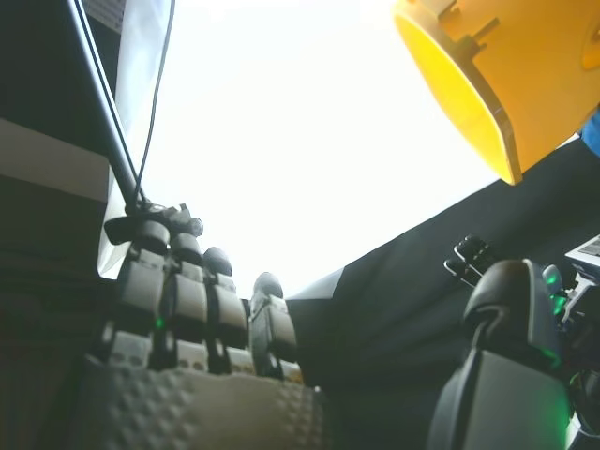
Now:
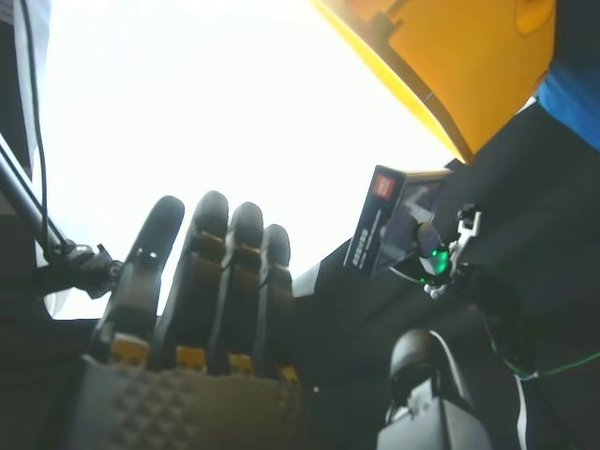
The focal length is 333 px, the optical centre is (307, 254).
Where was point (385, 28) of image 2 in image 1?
[471, 49]
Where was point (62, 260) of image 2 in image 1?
[142, 213]
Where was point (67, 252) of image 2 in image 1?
[146, 208]
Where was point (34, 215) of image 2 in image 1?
[124, 170]
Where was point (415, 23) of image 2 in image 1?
[496, 48]
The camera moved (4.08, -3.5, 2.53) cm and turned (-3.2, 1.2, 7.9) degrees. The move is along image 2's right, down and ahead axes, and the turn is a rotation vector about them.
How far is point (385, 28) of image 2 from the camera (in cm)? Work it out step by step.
In image 1: (471, 49)
Lens distortion: too large to triangulate
Depth by eye ≈ 18.1 cm
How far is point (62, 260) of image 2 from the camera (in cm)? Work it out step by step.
In image 1: (142, 213)
Lens distortion: too large to triangulate
Depth by eye ≈ 25.0 cm
